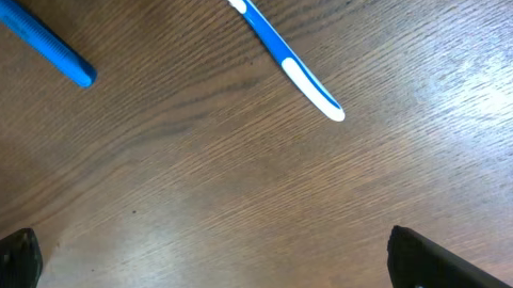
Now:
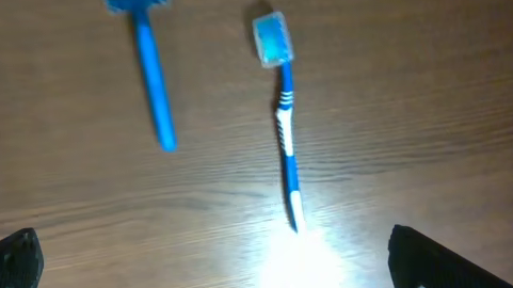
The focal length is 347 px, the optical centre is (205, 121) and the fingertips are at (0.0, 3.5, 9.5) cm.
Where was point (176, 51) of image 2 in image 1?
out of view
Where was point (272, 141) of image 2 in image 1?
[214, 2]
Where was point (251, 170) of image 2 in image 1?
[212, 56]
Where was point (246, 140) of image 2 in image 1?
[179, 19]
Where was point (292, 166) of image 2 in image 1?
[262, 26]
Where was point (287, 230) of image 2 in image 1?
[315, 113]
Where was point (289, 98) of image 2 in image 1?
out of view
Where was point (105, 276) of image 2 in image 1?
[133, 225]
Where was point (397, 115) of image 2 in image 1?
out of view
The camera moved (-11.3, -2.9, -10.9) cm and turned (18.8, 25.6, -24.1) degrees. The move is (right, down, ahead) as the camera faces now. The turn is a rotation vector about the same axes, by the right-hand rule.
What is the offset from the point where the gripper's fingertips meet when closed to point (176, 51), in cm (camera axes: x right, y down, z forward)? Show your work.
Same point in image 1: out of view, so can't triangulate
Estimated depth ≈ 25.5 cm
Right of the camera = (x − centre x) × depth ÷ focal length = (176 − 205) × 25.5 ÷ 347 = -2.1 cm
Down from the camera = (y − centre y) × depth ÷ focal length = (51 − 121) × 25.5 ÷ 347 = -5.1 cm
Offset = (right, down, depth) − fingertips = (-2.1, -5.1, 25.5) − (0.0, 3.5, 9.5) = (-2.1, -8.6, 16.0) cm
Between the fingers? no
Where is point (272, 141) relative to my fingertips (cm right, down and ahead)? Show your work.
Same point in image 1: (214, 2)
Lens distortion: small
Corrected for the turn = (214, 2) rotated by (-18.8, -25.6, 24.1) degrees = (84, 96)
Disparity in x = 84 − 272 = -188 px
Pixels from centre = 84 − 205 = -121 px
Depth = (focal length × move right − pixels from centre × move ahead) ÷ disparity = (347 × (-11.3) − (-121) × (-10.9)) ÷ (-188) = (-3921.1 − 1318.9) ÷ (-188) = -5240 ÷ (-188) = 27.9 cm
Right of the camera = (x − centre x) × depth ÷ focal length = (272 − 205) × 27.9 ÷ 347 = 5.4 cm
Down from the camera = (y − centre y) × depth ÷ focal length = (141 − 121) × 27.9 ÷ 347 = 1.6 cm
Offset = (right, down, depth) − fingertips = (5.4, 1.6, 27.9) − (0.0, 3.5, 9.5) = (5.4, -1.9, 18.4) cm
Between the fingers? no
